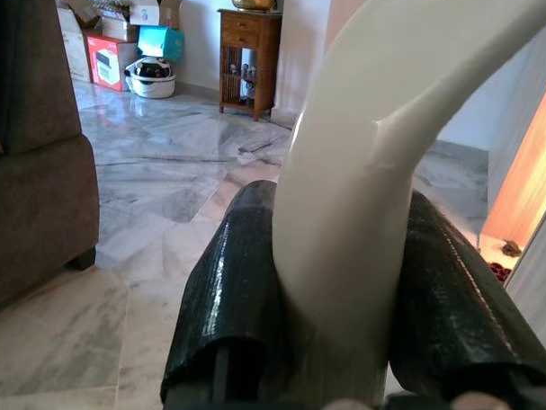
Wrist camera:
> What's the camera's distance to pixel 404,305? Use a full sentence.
Along the camera's viewing axis, pixel 404,305 is 6.0 centimeters out.
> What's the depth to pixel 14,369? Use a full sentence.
Relative to the camera, pixel 14,369 sits at a depth of 87.4 centimeters.
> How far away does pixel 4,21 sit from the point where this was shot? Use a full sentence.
The z-distance from the camera to pixel 4,21 is 78.3 centimeters.
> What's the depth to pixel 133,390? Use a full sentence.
Along the camera's viewing axis, pixel 133,390 is 85.2 centimeters out.
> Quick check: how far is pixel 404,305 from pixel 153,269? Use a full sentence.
Going straight from pixel 404,305 to pixel 153,269 covers 123.0 centimeters.
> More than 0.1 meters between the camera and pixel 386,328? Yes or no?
no
